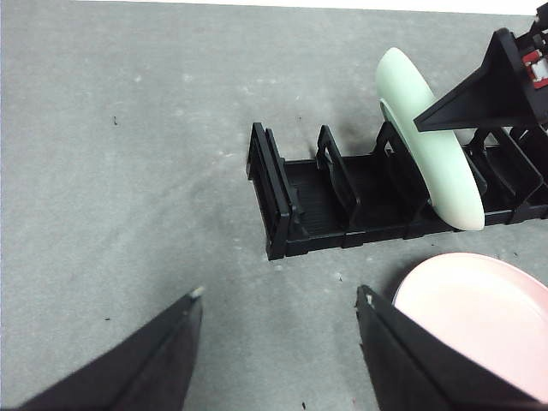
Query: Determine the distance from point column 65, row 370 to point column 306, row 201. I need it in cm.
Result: about 27.5 cm
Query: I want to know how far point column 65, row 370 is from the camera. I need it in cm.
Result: about 30.9 cm
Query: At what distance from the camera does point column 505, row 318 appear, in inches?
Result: about 15.5 in
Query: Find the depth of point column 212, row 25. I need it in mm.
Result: about 635 mm
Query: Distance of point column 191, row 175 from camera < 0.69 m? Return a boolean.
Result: true
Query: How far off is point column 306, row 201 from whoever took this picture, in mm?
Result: about 441 mm
